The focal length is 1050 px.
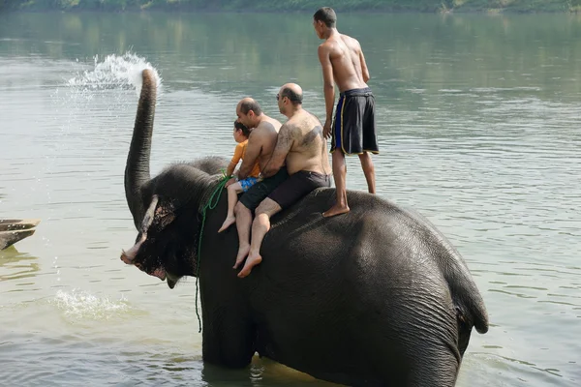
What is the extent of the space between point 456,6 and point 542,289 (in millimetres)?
64434

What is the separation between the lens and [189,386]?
864cm

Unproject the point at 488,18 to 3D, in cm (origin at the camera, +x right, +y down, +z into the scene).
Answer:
(1200, -1059, 6366)

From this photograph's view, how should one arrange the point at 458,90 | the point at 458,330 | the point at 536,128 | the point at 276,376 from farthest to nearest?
1. the point at 458,90
2. the point at 536,128
3. the point at 276,376
4. the point at 458,330

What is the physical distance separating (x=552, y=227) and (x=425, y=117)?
9556mm

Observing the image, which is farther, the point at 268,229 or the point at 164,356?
the point at 164,356

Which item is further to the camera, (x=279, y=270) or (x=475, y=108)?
(x=475, y=108)

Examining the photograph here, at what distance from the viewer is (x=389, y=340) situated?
6938 mm

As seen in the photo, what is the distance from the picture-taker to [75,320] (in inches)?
412

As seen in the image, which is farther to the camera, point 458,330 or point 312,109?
point 312,109

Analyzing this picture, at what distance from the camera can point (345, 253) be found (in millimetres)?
7164

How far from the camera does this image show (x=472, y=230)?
507 inches

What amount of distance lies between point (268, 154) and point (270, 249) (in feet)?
2.49

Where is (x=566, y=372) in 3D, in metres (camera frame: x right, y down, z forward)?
(2.31, 1.50, 8.80)

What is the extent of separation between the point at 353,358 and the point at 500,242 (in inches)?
221

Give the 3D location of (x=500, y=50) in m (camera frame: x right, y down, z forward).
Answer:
(7.96, -5.42, 39.88)

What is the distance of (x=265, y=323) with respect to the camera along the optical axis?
307 inches

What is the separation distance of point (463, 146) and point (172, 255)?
437 inches

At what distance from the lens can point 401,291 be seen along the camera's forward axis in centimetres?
693

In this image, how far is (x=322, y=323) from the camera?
730cm

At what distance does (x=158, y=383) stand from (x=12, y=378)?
4.16 feet

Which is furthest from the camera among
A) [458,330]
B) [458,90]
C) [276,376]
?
[458,90]

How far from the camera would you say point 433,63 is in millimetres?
35594
